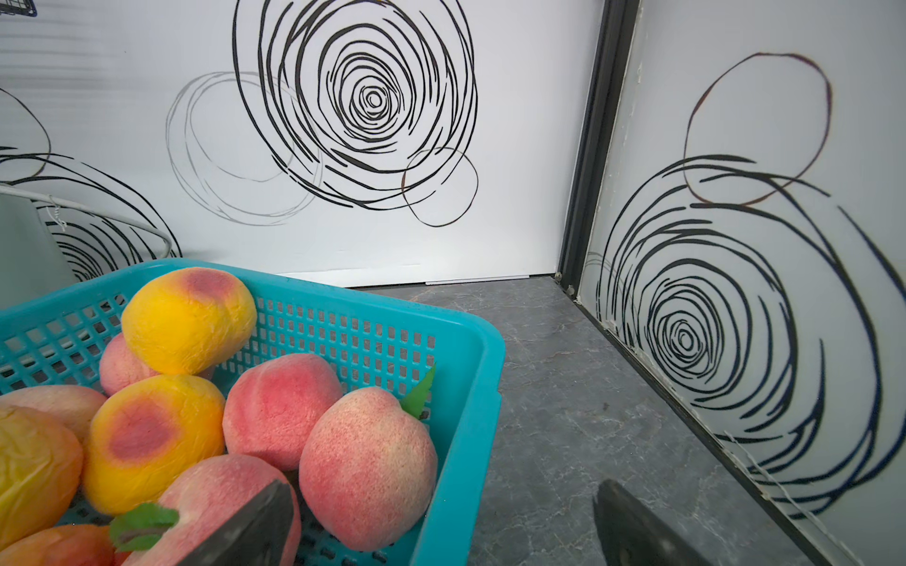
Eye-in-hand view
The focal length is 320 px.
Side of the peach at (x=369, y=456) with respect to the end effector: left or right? left
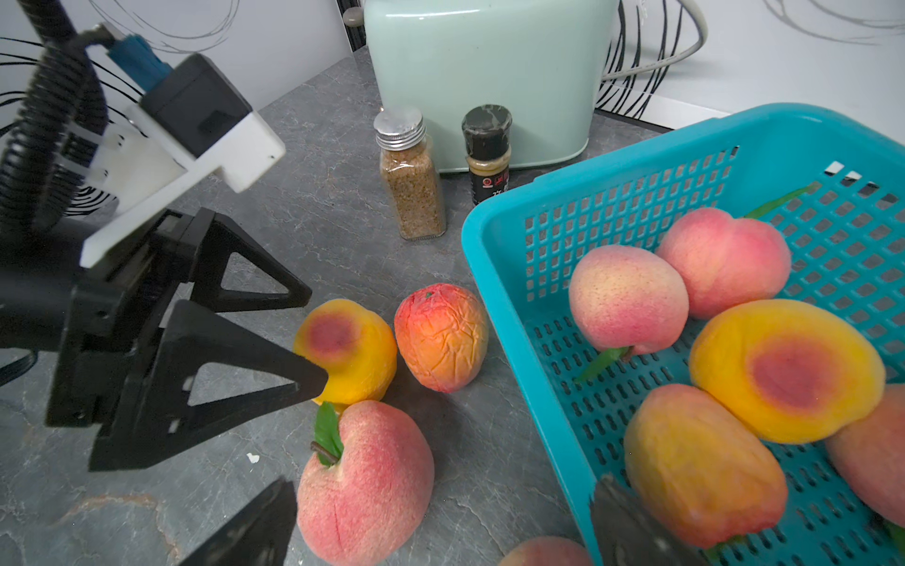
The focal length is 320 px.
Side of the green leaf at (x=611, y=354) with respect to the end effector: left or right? right
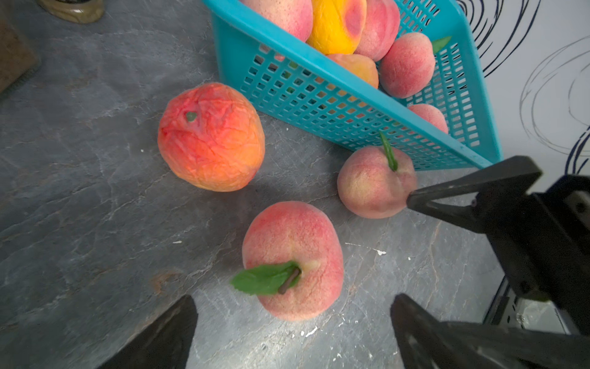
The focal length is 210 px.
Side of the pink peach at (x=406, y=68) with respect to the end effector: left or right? right
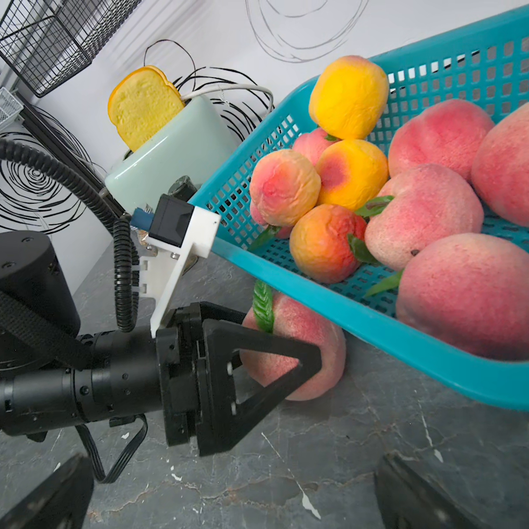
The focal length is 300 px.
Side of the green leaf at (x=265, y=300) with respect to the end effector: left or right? right
